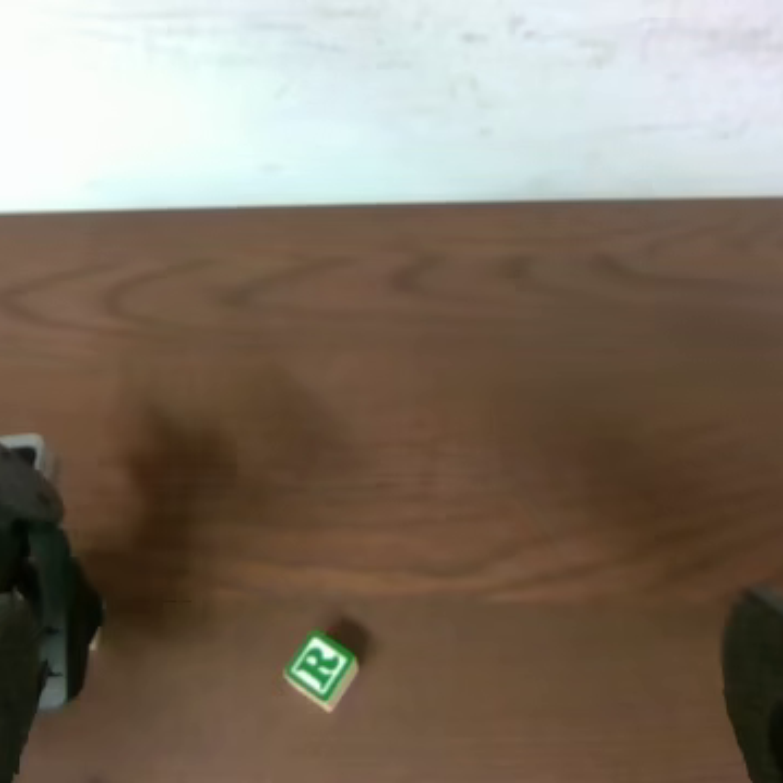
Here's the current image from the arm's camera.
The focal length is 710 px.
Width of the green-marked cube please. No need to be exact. Approx. 3 centimeters
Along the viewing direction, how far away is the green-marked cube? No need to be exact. Approx. 39 centimeters
